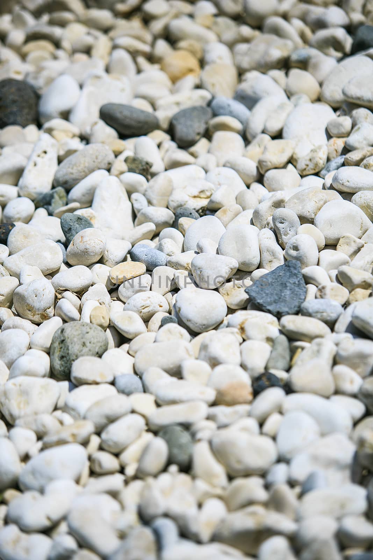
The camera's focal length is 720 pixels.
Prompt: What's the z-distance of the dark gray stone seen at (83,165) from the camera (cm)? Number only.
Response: 58.6

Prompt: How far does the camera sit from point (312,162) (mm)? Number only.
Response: 558

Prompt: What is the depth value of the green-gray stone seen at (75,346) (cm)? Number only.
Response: 44.6

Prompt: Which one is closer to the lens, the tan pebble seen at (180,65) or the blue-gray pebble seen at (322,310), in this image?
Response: blue-gray pebble

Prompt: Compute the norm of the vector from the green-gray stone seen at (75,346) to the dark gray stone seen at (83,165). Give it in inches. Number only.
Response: 7.7

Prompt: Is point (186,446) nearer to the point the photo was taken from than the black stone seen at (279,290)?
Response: yes

